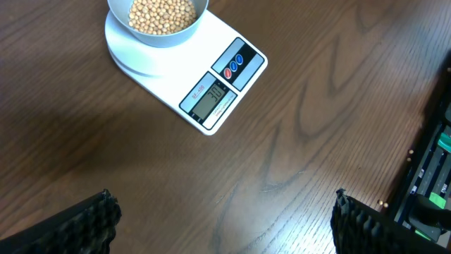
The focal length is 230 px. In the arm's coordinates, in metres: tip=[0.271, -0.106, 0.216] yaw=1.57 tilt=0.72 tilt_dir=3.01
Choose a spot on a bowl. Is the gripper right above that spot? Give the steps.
Bowl: at (165, 41)
Where the gripper would land: (208, 193)
Gap right in the image ≈ -0.058 m
Gap up in the image ≈ 0.179 m
Image right, in the arm's axes = (cos(yaw), sin(yaw)) = (cos(1.57), sin(1.57)) = (0.001, 1.000)
Image up, in the arm's axes = (-sin(yaw), cos(yaw)) = (-1.000, 0.001)
Move = gap right × image right + gap up × image up = -0.058 × (0.001, 1.000) + 0.179 × (-1.000, 0.001) = (-0.179, -0.058) m
Goal = tip + move = (0.271, -0.106) + (-0.179, -0.058) = (0.092, -0.164) m
Distance to move = √((-0.179)² + (-0.058)²) = 0.188 m
Lined up (within 0.02 m)? 0.188 ≥ 0.02, so no
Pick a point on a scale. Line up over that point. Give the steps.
Scale: at (199, 74)
Where the gripper would land: (208, 193)
Gap right in the image ≈ -0.016 m
Gap up in the image ≈ 0.162 m
Image right, in the arm's axes = (cos(yaw), sin(yaw)) = (cos(1.57), sin(1.57)) = (0.001, 1.000)
Image up, in the arm's axes = (-sin(yaw), cos(yaw)) = (-1.000, 0.001)
Move = gap right × image right + gap up × image up = -0.016 × (0.001, 1.000) + 0.162 × (-1.000, 0.001) = (-0.162, -0.016) m
Goal = tip + move = (0.271, -0.106) + (-0.162, -0.016) = (0.109, -0.122) m
Distance to move = √((-0.162)² + (-0.016)²) = 0.163 m
Lined up before moving (within 0.02 m)? 0.163 ≥ 0.02, so no
